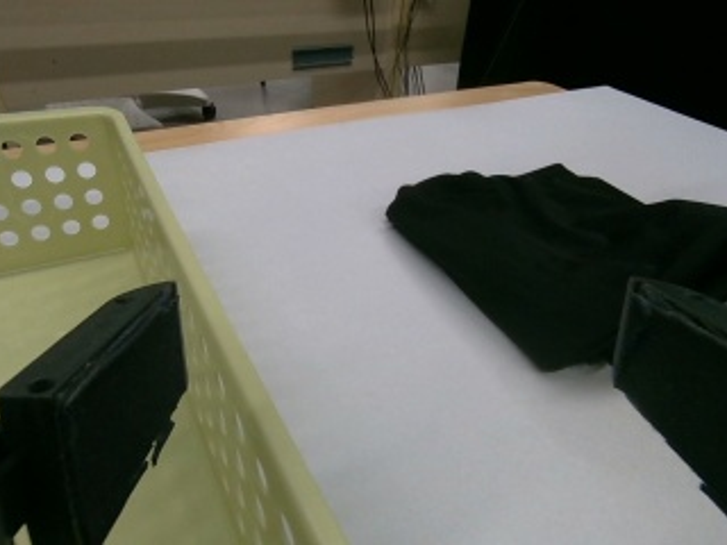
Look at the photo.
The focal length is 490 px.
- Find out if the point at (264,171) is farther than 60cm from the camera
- Nope.
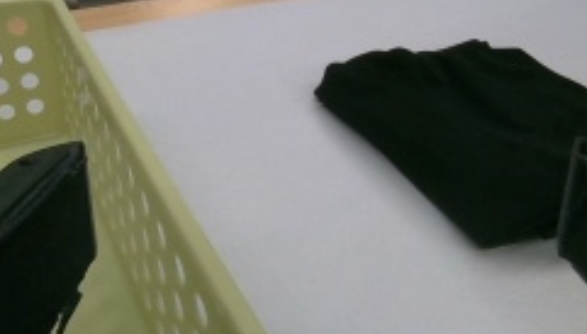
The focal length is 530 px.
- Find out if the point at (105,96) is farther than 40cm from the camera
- Nope.
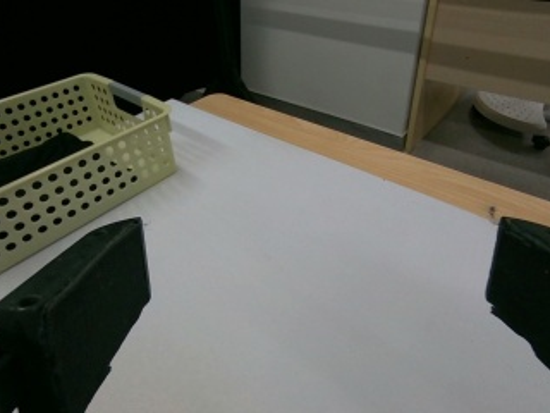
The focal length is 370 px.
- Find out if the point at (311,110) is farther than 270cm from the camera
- Nope.
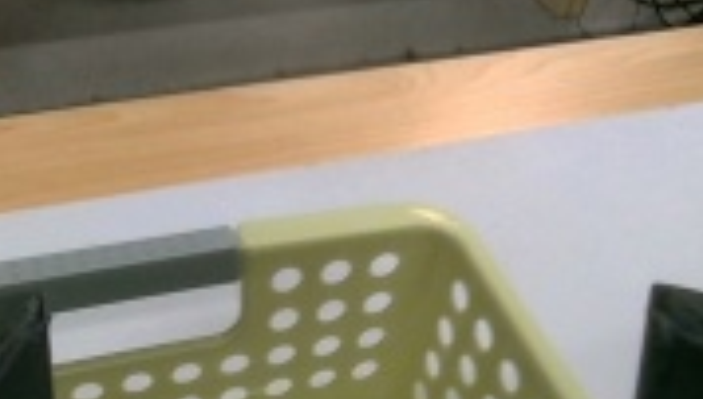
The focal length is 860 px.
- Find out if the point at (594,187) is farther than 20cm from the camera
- Yep.
